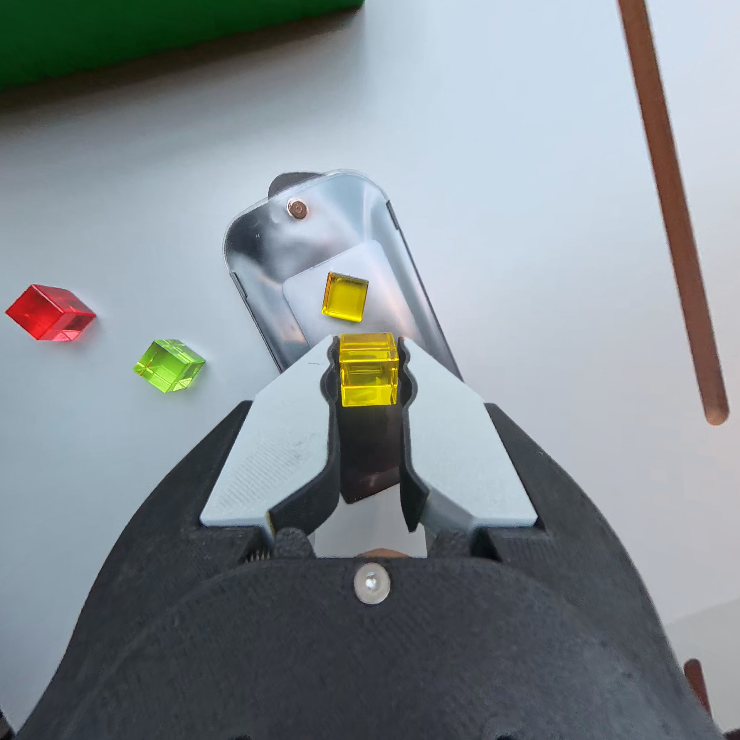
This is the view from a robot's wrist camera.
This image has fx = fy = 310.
The distance between the lens and the surface at (144, 187) is 20.2 cm.
From the lens, the metal snap located at (297, 208) is about 19.1 cm away.
By my estimate, the red cube located at (50, 312) is 18.5 cm from the camera.
The glossy grey pouch located at (280, 260) sits 20.0 cm from the camera.
From where the picture was taken, the green cube located at (168, 364) is about 19.4 cm away.
From the viewpoint of this photo, the copper rod located at (672, 208) is 22.1 cm away.
